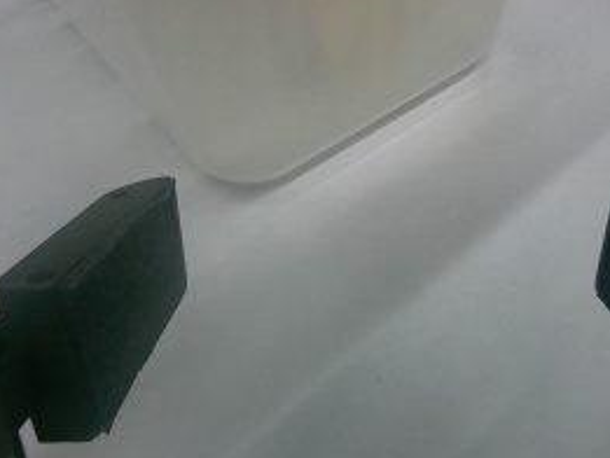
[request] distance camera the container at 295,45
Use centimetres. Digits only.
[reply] 13.2
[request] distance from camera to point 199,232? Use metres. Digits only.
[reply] 0.164
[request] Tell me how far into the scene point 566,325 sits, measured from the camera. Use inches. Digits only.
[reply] 5.1
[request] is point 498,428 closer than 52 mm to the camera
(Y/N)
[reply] N
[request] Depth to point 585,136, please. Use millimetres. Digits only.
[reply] 171
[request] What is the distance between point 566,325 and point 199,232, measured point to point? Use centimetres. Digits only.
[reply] 11.2
